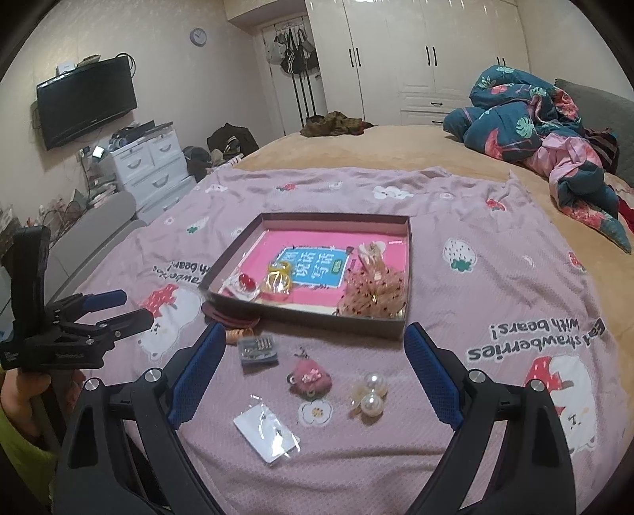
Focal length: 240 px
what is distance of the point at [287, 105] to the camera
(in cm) 291.8
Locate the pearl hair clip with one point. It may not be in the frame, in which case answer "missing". [371, 394]
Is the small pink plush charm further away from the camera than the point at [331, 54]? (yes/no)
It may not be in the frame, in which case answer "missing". No.
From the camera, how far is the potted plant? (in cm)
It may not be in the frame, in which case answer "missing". missing
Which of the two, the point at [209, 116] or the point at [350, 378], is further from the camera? point at [209, 116]
